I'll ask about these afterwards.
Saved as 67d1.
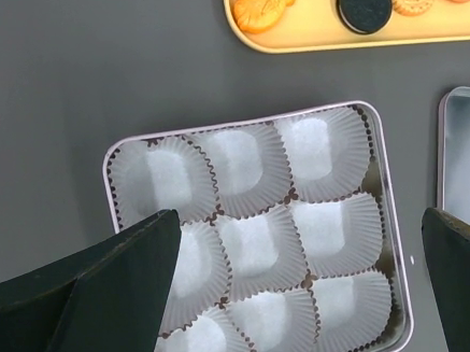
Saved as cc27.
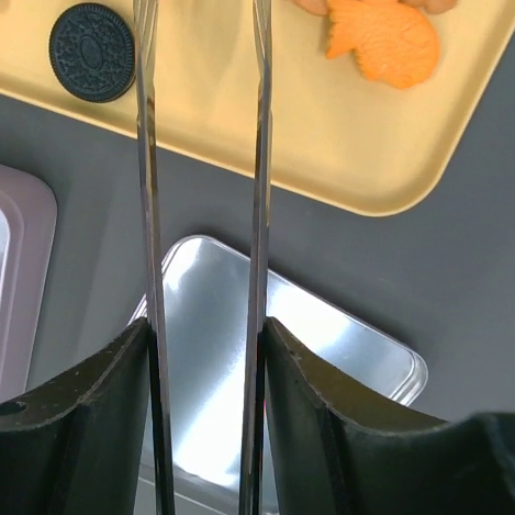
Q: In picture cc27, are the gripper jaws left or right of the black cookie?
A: Right.
